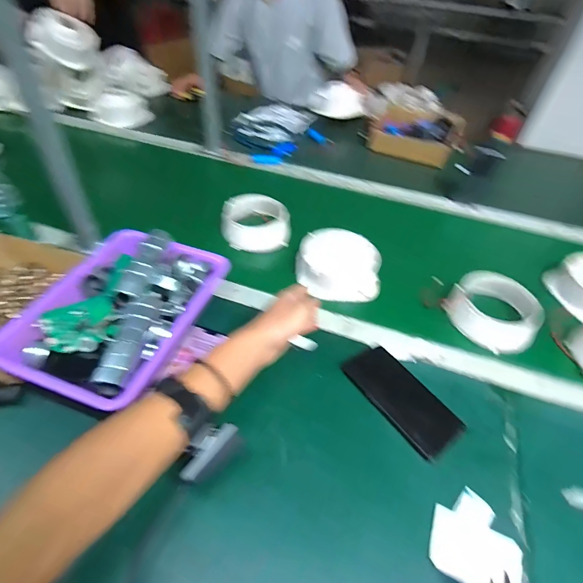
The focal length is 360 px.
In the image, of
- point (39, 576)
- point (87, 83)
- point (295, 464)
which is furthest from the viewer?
point (87, 83)

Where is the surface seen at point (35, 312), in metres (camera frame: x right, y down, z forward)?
(-0.338, 0.028, 0.472)

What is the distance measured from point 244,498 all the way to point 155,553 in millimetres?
98

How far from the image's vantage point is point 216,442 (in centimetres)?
37.5

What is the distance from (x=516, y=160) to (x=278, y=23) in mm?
1488

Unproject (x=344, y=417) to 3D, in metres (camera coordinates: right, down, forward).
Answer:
(0.068, 0.162, 0.458)

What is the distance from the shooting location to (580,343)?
0.561m

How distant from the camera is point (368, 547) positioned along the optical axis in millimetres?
384

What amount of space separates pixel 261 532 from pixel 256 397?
0.468 ft

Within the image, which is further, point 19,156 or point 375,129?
point 375,129

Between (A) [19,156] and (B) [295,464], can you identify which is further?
(A) [19,156]

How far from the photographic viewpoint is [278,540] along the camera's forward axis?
0.389 meters

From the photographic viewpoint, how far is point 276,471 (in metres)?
0.417

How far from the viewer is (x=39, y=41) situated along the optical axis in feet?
2.737

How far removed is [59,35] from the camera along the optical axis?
855 millimetres

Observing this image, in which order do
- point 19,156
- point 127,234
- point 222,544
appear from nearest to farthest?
point 222,544, point 127,234, point 19,156

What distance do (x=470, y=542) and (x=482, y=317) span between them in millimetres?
312

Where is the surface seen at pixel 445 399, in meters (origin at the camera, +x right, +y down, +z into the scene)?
(0.208, 0.146, 0.484)

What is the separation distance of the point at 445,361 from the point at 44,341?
1.800ft

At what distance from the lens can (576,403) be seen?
1.629ft

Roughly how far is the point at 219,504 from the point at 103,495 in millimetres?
140

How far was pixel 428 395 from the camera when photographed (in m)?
0.485
